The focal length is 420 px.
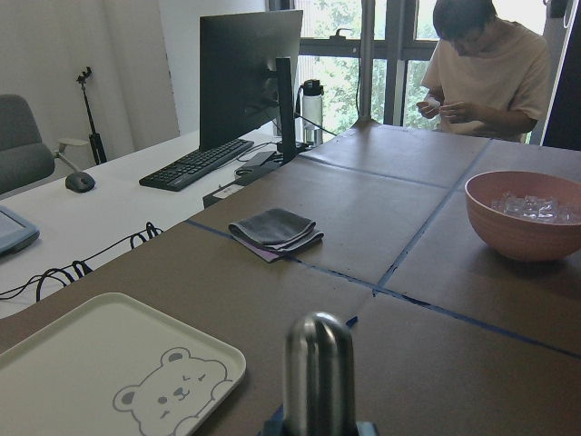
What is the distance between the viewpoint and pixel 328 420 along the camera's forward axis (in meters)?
0.13

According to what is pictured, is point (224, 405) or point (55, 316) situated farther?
point (55, 316)

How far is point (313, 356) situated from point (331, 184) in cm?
90.4

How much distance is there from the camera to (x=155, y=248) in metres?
0.77

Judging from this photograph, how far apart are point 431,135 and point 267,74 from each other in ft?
1.89

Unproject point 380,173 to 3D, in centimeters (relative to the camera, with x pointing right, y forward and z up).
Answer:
(23.0, 108.2, 12.1)

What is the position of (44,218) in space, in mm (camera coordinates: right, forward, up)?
(-623, 1063, 5)

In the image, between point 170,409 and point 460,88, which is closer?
point 170,409

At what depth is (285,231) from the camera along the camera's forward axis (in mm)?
777

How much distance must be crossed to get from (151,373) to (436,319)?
37.2 cm

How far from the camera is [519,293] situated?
0.61 m

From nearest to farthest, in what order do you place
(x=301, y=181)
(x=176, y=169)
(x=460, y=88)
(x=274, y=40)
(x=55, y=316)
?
(x=55, y=316)
(x=301, y=181)
(x=274, y=40)
(x=176, y=169)
(x=460, y=88)

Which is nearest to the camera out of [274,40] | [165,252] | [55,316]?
[55,316]

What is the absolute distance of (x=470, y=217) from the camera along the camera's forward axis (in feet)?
2.26

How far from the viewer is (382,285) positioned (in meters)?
0.65

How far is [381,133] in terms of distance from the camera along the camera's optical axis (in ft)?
4.64

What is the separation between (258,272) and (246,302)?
0.260 feet

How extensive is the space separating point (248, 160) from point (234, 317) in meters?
0.90

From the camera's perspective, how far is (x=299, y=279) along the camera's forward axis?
668 mm

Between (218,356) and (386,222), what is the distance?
45.2 centimetres

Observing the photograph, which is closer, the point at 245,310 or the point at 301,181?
the point at 245,310

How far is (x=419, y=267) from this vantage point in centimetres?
68.6

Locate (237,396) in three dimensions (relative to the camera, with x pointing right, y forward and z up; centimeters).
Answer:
(-5.9, 46.6, -19.4)
